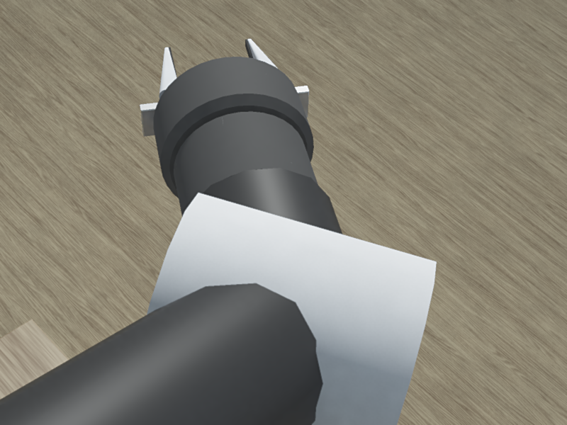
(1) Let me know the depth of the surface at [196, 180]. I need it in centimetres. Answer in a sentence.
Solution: I'd say 50.7 centimetres.
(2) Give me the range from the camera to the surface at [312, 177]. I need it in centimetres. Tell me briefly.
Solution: Approximately 51.6 centimetres.
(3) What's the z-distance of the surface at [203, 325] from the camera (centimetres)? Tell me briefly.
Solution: 38.6 centimetres.
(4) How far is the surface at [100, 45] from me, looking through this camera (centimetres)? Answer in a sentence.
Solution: I'd say 236.1 centimetres.
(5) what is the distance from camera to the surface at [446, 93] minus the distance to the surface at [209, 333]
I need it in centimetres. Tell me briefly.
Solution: 202.7 centimetres behind.
